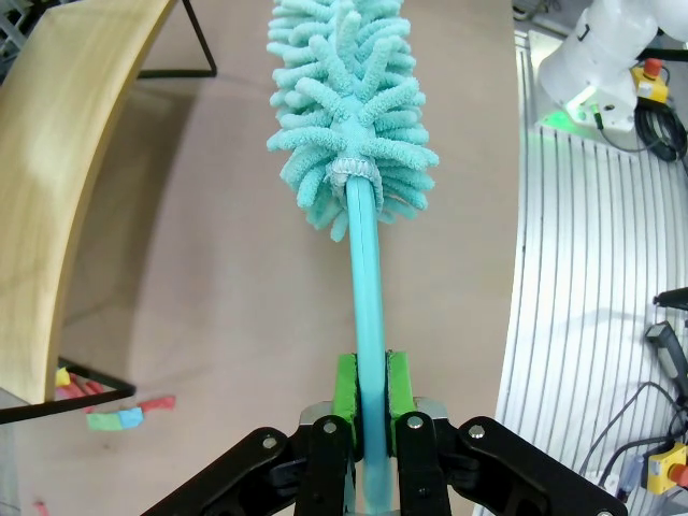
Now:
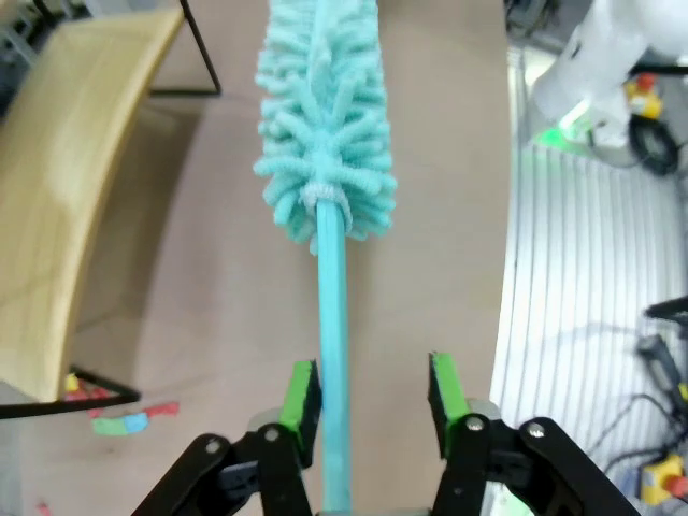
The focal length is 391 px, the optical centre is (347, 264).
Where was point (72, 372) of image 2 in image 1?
[63, 366]
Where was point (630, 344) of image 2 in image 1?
[638, 331]
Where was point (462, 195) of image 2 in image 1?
[470, 176]
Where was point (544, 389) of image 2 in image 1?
[552, 377]
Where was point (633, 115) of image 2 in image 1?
[641, 99]
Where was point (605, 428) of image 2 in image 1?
[612, 416]
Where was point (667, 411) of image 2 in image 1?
[673, 398]
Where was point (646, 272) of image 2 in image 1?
[655, 258]
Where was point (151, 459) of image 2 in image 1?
[148, 456]
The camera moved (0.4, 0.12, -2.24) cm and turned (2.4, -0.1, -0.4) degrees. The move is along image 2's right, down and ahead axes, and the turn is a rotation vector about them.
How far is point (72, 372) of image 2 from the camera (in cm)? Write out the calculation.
Same point in image 1: (63, 366)
Lens distortion: too large to triangulate
Depth by eye ≈ 40.0 cm
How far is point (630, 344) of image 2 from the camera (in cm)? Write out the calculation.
Same point in image 1: (638, 331)
Lens distortion: too large to triangulate
Depth by eye ≈ 55.0 cm
